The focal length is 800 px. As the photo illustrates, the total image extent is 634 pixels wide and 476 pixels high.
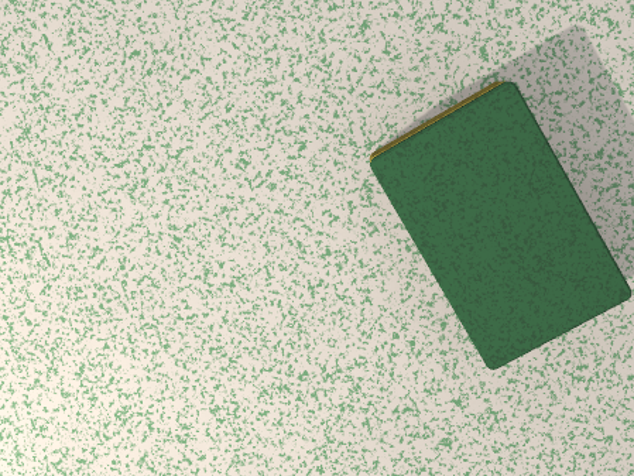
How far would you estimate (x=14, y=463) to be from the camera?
35.3 cm

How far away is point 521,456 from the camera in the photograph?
0.339 metres

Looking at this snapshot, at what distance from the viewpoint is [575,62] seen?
0.306 m

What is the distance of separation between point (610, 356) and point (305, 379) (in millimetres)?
125

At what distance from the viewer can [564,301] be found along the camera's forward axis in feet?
0.975

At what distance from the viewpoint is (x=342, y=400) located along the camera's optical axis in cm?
33.9

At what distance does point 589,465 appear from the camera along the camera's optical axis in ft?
1.110

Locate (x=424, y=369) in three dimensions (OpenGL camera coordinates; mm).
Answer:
(44, -54, -334)

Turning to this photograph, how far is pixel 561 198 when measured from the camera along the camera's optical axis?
290 mm

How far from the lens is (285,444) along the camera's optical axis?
0.344 metres

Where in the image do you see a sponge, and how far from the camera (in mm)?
(500, 223), 293 mm

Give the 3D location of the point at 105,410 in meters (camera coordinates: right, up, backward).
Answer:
(-0.091, -0.073, -0.346)
